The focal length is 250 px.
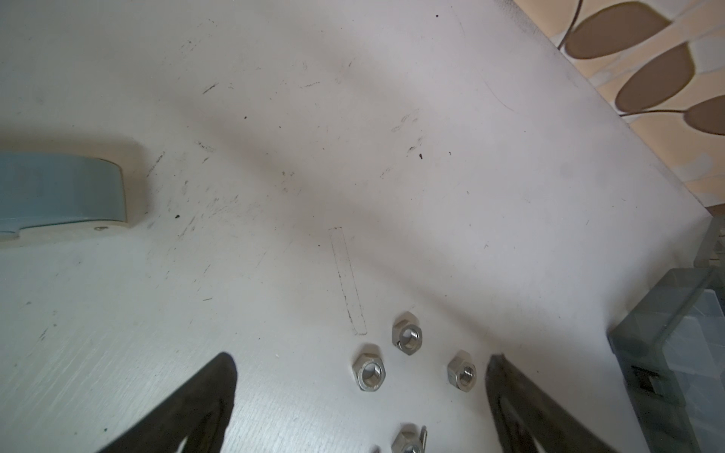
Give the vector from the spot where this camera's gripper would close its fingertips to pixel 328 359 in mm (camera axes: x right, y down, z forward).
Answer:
(-27, 51, 113)

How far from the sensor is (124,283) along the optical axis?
168 millimetres

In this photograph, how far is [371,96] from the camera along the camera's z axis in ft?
0.827

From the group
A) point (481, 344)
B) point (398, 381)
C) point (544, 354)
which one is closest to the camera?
point (398, 381)

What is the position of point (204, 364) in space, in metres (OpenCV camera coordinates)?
(-0.112, 0.091, 0.178)

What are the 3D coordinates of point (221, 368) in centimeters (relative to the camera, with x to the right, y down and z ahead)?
(-4.8, 4.5, 8.6)

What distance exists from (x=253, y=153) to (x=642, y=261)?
21.65 inches

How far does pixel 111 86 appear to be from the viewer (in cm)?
18.0

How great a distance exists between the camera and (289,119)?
0.221 meters

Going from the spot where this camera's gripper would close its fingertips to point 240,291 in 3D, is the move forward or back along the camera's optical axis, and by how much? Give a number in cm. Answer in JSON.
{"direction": "forward", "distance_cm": 9.7}

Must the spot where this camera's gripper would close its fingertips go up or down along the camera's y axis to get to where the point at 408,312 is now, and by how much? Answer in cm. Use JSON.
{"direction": "down", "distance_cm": 2.4}

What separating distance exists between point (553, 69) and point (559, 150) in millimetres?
117

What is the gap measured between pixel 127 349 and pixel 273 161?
15.6 cm

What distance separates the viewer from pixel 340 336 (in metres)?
0.213

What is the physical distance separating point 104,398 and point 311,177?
0.635 feet

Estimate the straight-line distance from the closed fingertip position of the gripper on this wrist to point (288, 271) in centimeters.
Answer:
12.7

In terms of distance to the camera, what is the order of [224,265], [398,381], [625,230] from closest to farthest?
[224,265], [398,381], [625,230]

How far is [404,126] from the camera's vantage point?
0.857 ft

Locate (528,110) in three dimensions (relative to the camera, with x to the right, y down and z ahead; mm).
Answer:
(219, -142, 333)

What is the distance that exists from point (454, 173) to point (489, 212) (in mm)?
60

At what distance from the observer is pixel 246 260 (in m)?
0.195

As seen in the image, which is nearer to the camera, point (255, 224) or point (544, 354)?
point (255, 224)

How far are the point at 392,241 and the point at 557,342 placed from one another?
0.242 metres

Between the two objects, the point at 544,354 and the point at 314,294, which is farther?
the point at 544,354

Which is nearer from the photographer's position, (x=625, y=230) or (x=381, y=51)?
(x=381, y=51)

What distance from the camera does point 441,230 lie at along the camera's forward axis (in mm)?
261

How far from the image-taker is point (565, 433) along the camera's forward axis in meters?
0.060
